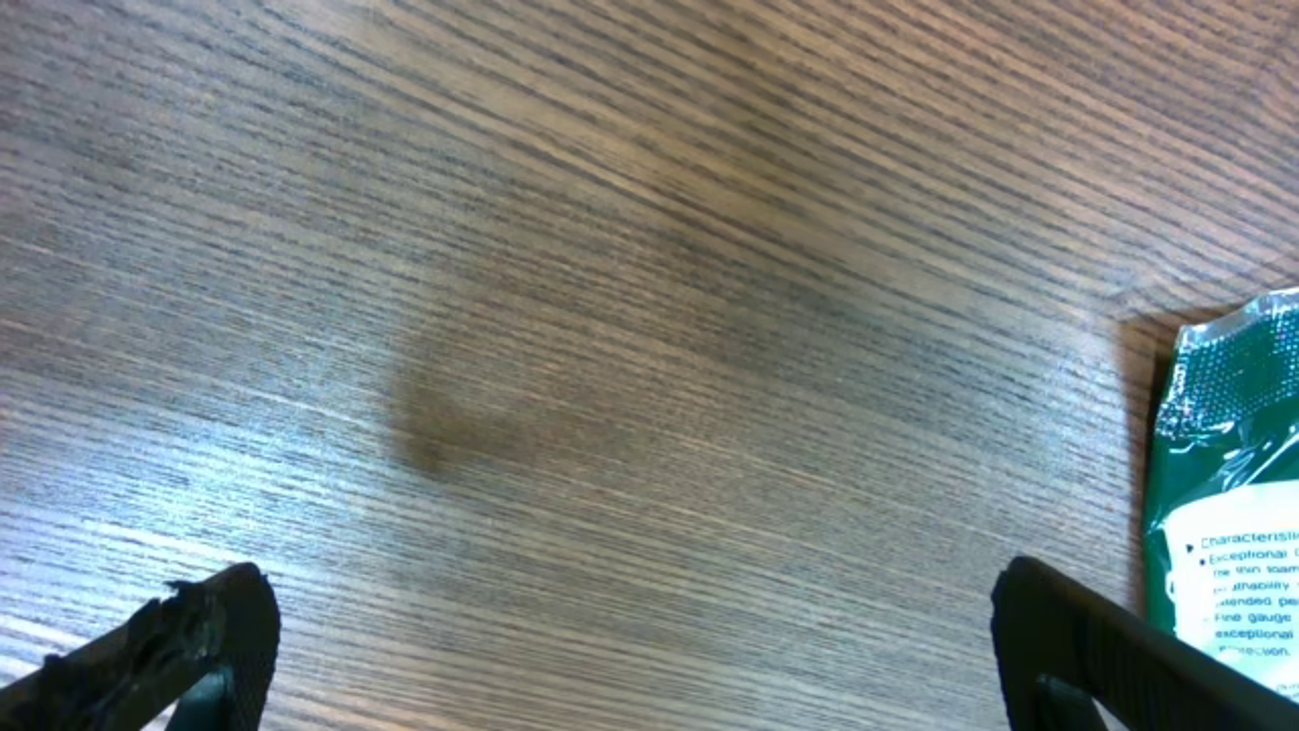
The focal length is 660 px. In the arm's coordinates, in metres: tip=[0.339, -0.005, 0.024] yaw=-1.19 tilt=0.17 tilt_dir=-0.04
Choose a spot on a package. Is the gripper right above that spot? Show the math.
Package: pixel (1220, 524)
Where the gripper would land: (634, 483)
Gap right in the picture ≈ 0.128 m
Gap up in the picture ≈ -0.014 m
Picture right, in the arm's axes = (cos(yaw), sin(yaw)) = (cos(-1.19), sin(-1.19)) = (0.372, -0.928)
Picture up, in the arm's axes = (-sin(yaw), cos(yaw)) = (0.928, 0.372)
Move = gap right × picture right + gap up × picture up = 0.128 × (0.372, -0.928) + (-0.014) × (0.928, 0.372) = (0.035, -0.124) m
Target = tip + move = (0.339, -0.005) + (0.035, -0.124) = (0.374, -0.129) m
Length of the move = √(0.035² + (-0.124)²) = 0.129 m
Lined up (within 0.02 m)? 0.129 ≥ 0.02, so no
